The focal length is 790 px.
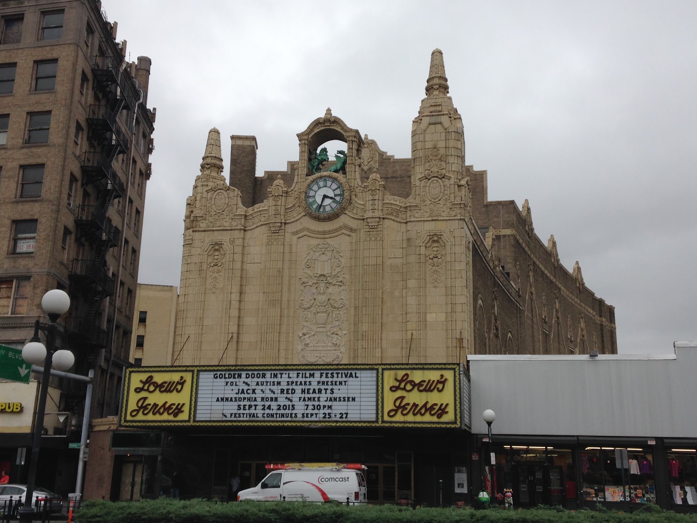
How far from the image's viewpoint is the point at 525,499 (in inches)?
1358

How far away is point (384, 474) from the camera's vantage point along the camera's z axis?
34875mm

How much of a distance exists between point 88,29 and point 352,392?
33.4m

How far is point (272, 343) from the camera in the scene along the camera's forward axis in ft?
125

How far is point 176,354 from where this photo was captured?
38.6 m

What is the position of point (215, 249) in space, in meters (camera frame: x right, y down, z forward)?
(-6.74, -0.59, 40.12)

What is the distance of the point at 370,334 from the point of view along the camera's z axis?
37.2m

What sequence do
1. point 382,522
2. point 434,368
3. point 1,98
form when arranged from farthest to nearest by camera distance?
point 1,98
point 434,368
point 382,522

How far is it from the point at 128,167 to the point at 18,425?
24171mm

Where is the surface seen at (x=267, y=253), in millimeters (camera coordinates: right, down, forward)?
(-4066, -403, 39531)

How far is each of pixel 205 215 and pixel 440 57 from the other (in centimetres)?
1488

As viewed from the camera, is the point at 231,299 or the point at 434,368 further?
the point at 231,299

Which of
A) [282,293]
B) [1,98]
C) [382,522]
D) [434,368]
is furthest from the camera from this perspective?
[1,98]

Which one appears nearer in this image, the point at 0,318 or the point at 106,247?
the point at 0,318

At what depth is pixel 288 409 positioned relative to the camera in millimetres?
33781

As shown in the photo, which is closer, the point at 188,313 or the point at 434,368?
the point at 434,368

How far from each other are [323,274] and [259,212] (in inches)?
192

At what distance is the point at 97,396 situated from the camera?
5412 cm

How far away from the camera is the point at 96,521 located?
20.8m

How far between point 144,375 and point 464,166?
18.6m

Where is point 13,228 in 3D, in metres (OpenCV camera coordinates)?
(-20.00, -1.99, 47.19)

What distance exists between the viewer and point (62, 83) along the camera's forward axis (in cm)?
4941

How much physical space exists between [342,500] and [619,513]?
1097 cm
